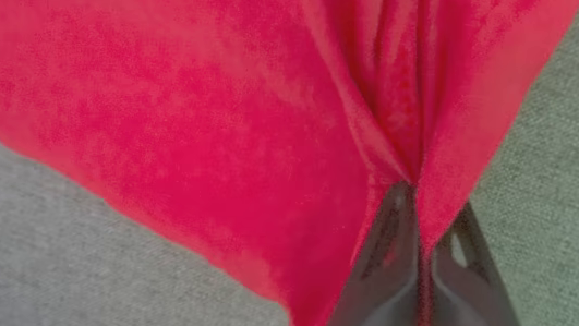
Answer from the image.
Estimate the camera's range to the surface at (166, 28). Answer in cm. Just the number.

12.5

Estimate the camera's range to the surface at (15, 111). Answer in cm. Just the number.

14.3

Estimate the camera's range to the surface at (148, 112). Answer in cm. Just the number.

13.2

